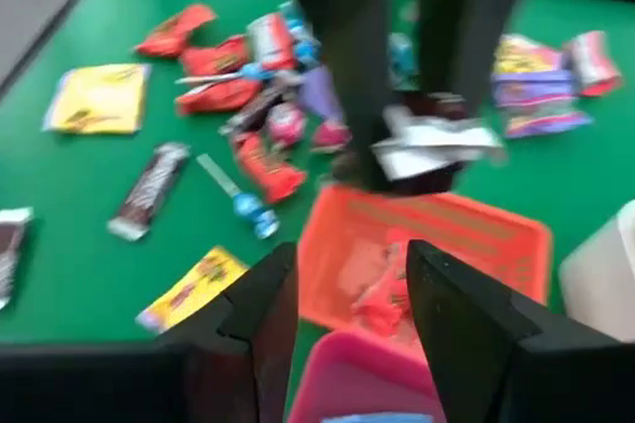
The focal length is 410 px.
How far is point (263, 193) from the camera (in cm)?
33.9
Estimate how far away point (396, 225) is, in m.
0.32
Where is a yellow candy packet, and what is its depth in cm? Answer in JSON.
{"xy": [97, 101], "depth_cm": 37.3}
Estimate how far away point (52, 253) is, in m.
0.31
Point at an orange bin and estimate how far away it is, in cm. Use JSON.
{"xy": [499, 240], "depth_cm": 28.7}
